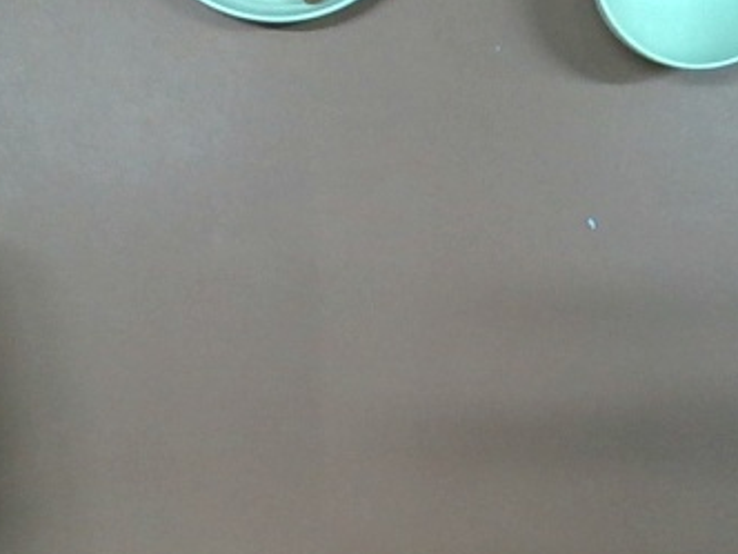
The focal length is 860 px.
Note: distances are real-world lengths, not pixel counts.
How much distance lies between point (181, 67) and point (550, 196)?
0.26m

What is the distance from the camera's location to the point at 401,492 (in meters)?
0.62

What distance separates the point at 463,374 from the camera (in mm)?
609

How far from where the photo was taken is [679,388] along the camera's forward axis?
0.61 metres

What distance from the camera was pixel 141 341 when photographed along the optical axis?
0.60 metres

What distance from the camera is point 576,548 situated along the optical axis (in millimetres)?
625

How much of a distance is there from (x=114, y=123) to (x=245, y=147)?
9.0cm

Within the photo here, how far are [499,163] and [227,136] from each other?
184 millimetres

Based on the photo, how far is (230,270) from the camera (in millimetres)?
598

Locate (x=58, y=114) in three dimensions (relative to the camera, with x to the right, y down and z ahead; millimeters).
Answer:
(-210, -109, 584)

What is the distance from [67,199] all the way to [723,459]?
1.637 feet

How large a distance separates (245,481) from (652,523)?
29.8cm

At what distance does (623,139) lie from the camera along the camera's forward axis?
0.60m

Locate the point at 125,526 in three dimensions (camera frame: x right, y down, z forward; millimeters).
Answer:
(-179, 183, 614)

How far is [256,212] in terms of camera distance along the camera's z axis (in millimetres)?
594

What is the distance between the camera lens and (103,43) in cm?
58.0

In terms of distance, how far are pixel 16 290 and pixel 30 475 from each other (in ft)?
0.44

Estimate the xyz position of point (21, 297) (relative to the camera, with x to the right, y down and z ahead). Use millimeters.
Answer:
(-245, 14, 595)
